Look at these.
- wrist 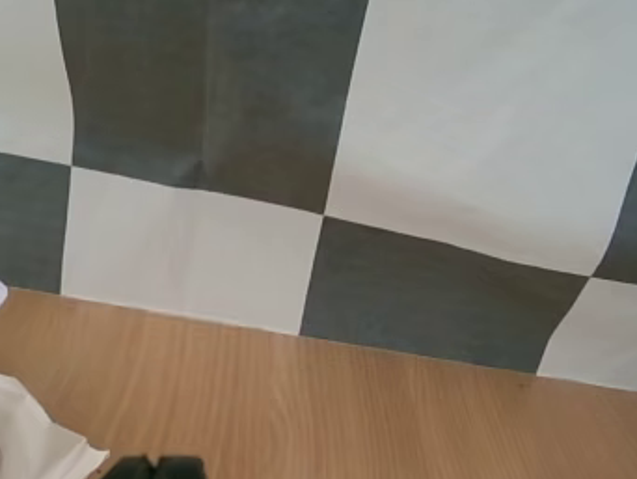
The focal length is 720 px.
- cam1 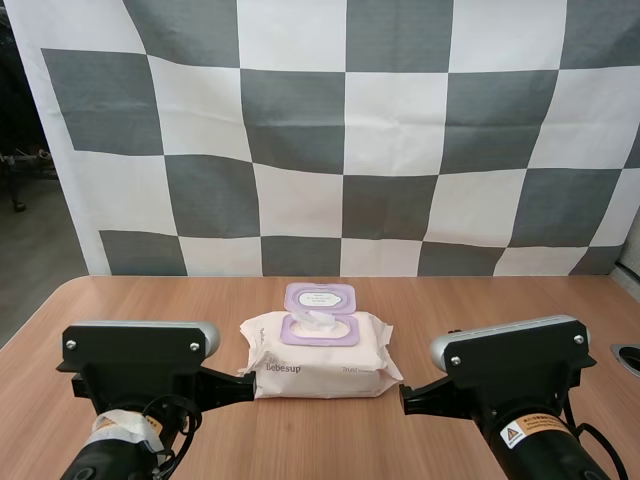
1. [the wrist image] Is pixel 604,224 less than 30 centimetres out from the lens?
no
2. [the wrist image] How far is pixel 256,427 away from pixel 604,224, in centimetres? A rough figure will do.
23 centimetres
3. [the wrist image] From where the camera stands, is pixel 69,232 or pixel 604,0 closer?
pixel 604,0
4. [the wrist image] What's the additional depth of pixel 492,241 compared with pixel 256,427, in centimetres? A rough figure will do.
6 centimetres
